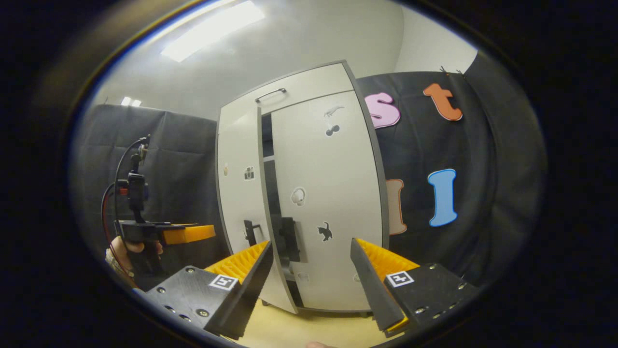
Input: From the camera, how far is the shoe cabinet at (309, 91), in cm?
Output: 40.4 centimeters
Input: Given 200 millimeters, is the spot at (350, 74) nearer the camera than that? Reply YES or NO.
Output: NO
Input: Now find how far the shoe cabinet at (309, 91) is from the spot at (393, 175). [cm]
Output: 52.7 centimeters
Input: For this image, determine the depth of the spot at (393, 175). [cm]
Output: 63.3 centimeters
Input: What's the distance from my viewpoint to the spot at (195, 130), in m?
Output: 0.645 meters
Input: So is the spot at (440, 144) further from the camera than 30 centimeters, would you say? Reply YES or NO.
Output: YES
